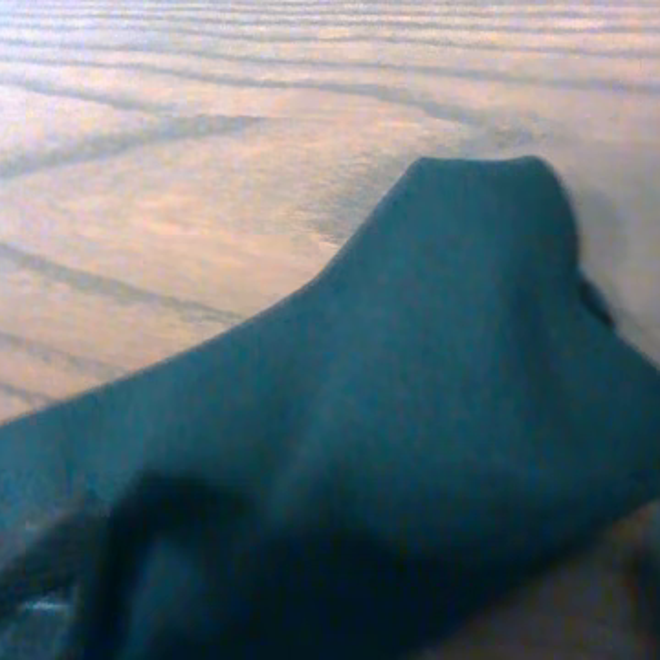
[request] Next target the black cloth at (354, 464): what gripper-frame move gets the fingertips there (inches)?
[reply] 0.1 to the left, 0.0 up and 0.8 forward
